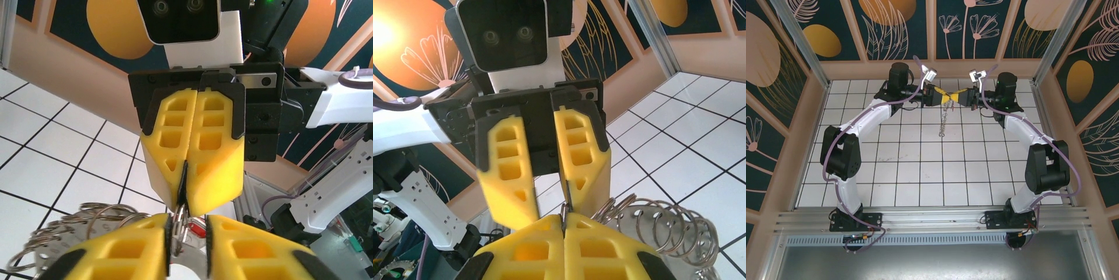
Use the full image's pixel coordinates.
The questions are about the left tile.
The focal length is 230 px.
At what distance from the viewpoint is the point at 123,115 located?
691 millimetres

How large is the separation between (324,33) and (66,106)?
0.67 meters

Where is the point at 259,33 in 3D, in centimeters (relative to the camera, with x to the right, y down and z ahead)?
(6.4, -9.3, 19.8)

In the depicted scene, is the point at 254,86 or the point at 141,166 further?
the point at 141,166

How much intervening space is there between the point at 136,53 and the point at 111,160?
0.944 feet

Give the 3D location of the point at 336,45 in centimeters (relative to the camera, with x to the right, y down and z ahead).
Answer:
(38.5, -24.5, 58.1)

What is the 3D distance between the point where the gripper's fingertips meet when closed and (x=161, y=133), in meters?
0.05

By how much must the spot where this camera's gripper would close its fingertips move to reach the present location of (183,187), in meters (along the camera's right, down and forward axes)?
(-0.002, -0.015, 0.002)

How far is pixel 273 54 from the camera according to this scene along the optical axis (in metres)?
0.21

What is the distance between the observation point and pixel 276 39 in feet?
0.69

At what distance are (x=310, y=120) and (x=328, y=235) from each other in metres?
0.71

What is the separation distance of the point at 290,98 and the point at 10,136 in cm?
47.1

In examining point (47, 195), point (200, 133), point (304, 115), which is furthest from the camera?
point (47, 195)

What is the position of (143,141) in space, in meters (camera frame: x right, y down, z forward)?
(-0.021, 0.000, 0.114)

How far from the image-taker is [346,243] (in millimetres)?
798

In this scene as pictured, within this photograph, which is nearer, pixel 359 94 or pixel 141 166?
pixel 359 94

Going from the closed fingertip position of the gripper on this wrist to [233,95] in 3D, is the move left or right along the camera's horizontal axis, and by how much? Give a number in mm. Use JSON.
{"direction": "right", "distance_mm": 24}

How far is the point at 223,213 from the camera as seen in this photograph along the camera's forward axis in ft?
1.91

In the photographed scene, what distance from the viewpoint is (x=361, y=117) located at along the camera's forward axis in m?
0.28

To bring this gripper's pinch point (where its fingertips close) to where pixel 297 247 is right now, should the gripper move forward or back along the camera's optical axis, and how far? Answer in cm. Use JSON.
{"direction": "back", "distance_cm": 2.9}

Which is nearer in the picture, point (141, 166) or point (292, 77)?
point (292, 77)

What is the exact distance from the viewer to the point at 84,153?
48.8 centimetres

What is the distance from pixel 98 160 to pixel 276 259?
0.48 m

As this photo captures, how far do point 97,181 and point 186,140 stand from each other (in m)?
0.39

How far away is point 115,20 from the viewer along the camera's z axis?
55.8 cm

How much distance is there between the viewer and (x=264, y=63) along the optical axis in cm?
14.9

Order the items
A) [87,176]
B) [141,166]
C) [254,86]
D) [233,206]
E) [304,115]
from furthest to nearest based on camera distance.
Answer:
[233,206], [141,166], [87,176], [304,115], [254,86]
